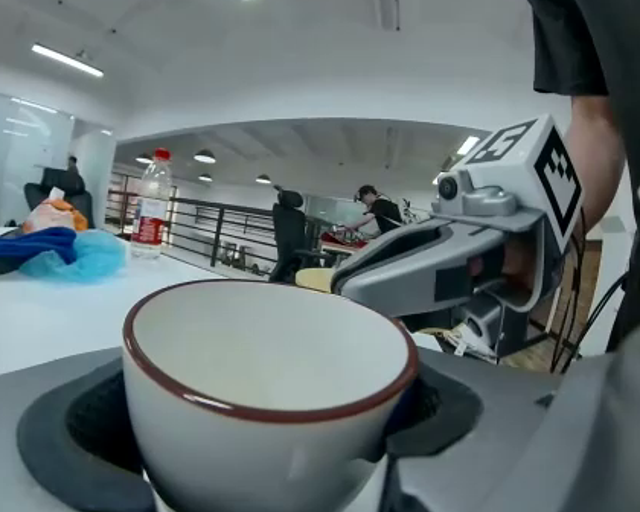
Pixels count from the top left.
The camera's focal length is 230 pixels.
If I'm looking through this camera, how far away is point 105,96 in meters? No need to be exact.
2.7
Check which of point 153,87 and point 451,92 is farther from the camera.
point 153,87
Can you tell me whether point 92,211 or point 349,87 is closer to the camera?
point 92,211
